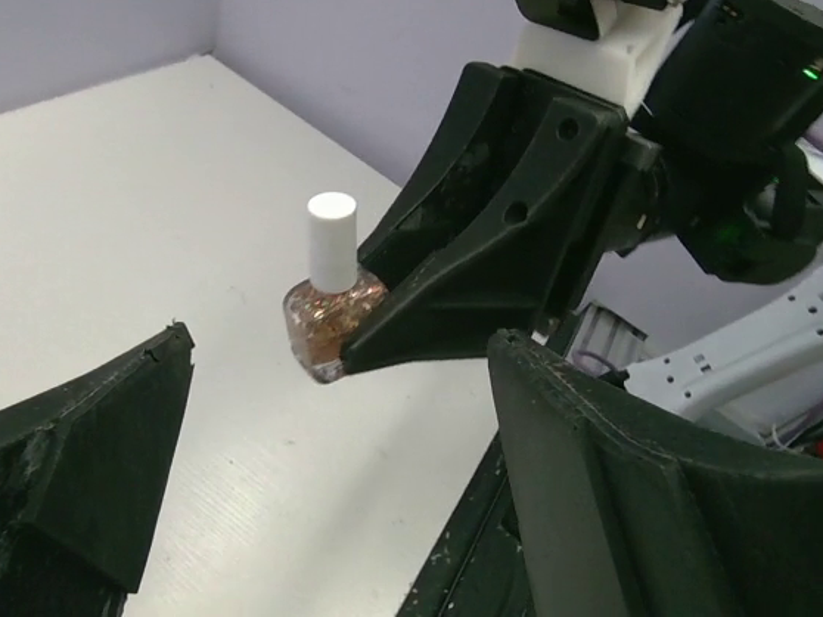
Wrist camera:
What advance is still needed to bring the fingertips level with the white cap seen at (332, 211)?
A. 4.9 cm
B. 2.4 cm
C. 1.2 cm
A.
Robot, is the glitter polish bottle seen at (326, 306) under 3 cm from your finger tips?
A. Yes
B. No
B.
